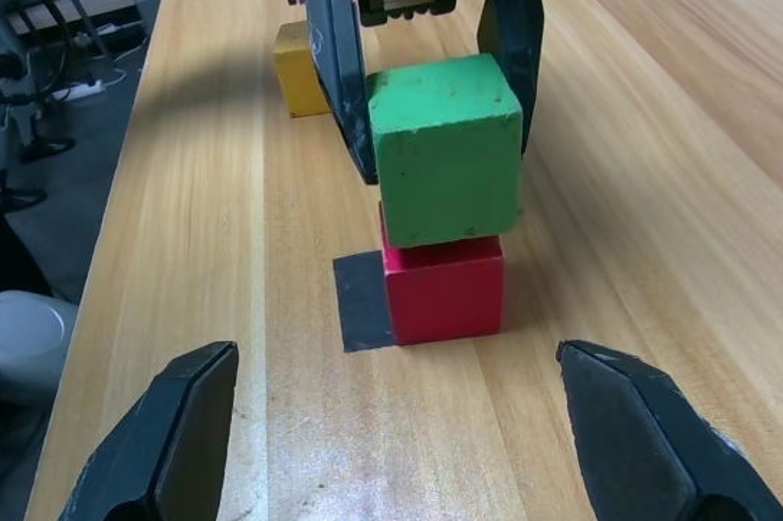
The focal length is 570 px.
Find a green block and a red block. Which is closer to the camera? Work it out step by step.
Green block: at (448, 117), depth ≈ 15.6 cm
Red block: at (444, 288), depth ≈ 19.7 cm
Compare the depths: 15.6 < 19.7
Closer to the camera: green block
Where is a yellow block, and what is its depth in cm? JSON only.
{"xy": [300, 55], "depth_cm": 31.7}
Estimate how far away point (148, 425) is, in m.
0.088
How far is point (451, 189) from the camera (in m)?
0.167
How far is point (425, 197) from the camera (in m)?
0.169
